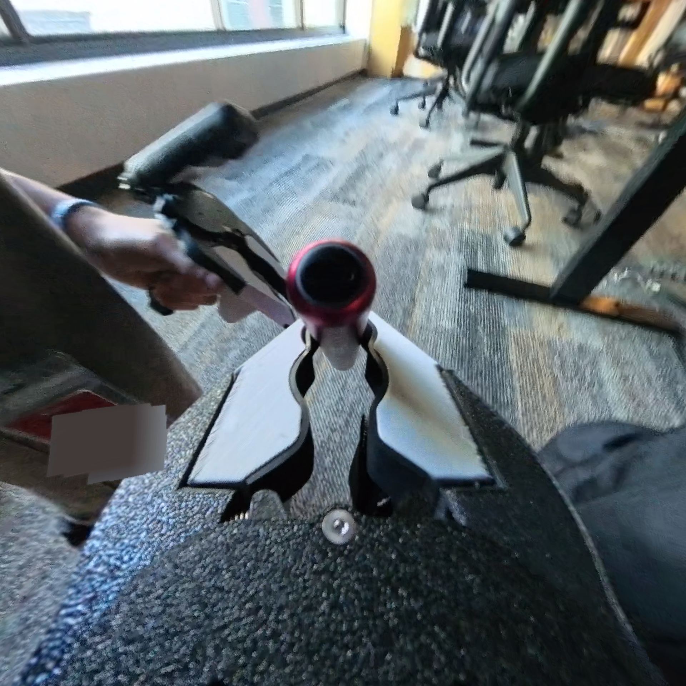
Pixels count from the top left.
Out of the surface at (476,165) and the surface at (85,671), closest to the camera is the surface at (85,671).
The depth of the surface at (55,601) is 0.38 meters.
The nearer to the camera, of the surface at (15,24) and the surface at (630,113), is the surface at (15,24).
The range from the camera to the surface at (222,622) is 0.04 meters.
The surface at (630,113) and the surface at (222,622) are 4.79 meters apart.
